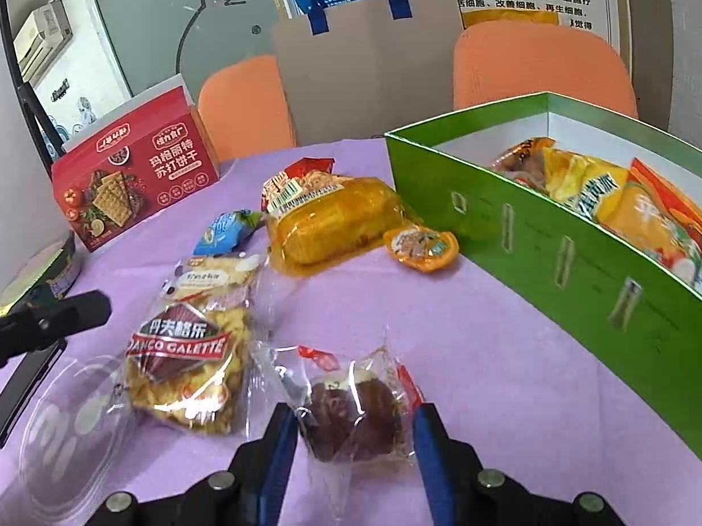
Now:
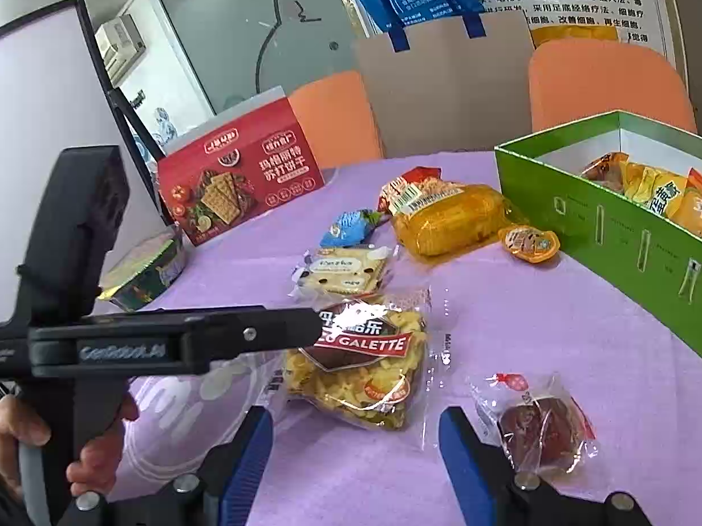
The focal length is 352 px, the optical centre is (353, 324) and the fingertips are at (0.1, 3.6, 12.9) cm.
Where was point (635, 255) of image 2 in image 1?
[553, 266]
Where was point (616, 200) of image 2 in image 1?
[529, 197]
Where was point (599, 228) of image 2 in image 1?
[506, 232]
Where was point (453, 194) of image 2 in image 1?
[331, 190]
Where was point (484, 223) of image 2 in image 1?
[369, 224]
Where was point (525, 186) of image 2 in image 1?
[420, 179]
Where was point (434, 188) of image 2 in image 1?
[316, 184]
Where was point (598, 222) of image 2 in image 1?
[505, 224]
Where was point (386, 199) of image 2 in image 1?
[266, 197]
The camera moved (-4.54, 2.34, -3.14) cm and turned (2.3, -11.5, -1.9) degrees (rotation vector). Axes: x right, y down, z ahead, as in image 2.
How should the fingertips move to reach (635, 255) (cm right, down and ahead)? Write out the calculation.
In image 1: (553, 266)
Lens distortion: too large to triangulate
Estimated depth ~ 15.7 cm
Right of the camera ~ 17.0 cm
Down from the camera ~ -4.2 cm
Offset = (right, down, depth) - fingertips = (17.0, -4.2, 15.7) - (0.1, 3.6, 12.9) = (16.9, -7.8, 2.8) cm
Between the fingers? no
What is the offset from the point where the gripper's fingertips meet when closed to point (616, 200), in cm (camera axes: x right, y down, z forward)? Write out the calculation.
In image 1: (529, 197)
Lens distortion: too large to triangulate
Estimated depth ~ 15.2 cm
Right of the camera ~ 15.3 cm
Down from the camera ~ -7.2 cm
Offset = (right, down, depth) - fingertips = (15.3, -7.2, 15.2) - (0.1, 3.6, 12.9) = (15.2, -10.8, 2.3) cm
Between the fingers? no
